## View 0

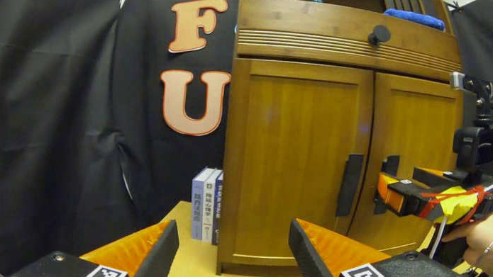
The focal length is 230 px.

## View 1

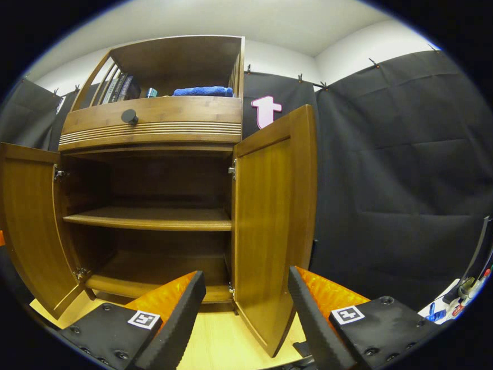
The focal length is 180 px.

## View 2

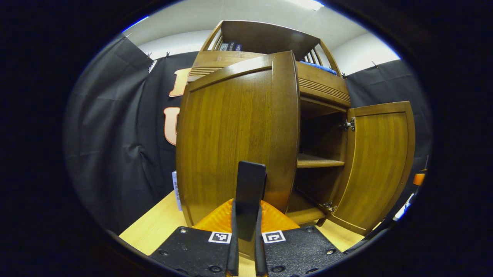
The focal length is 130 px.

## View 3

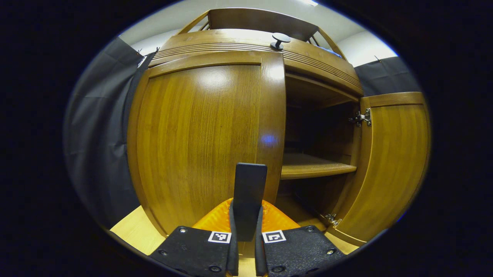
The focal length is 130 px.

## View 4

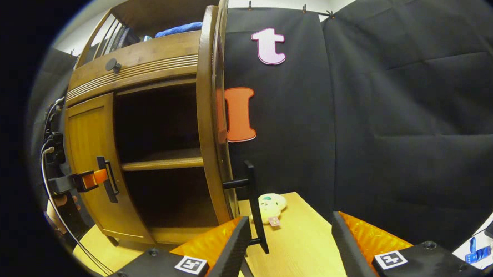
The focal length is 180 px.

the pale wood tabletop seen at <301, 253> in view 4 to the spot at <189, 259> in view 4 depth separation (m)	0.235
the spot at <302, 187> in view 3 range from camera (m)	0.541
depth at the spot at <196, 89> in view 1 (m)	0.434
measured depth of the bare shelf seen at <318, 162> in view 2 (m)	0.363
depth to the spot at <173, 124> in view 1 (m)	0.386
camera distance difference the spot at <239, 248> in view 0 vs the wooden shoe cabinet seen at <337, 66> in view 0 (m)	0.089
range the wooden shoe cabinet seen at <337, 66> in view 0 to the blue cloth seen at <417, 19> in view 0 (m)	0.310
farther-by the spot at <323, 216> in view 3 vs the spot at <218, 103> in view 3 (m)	0.160
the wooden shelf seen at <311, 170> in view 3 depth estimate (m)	0.253
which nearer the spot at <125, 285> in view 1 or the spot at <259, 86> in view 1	spot at <125, 285> in view 1
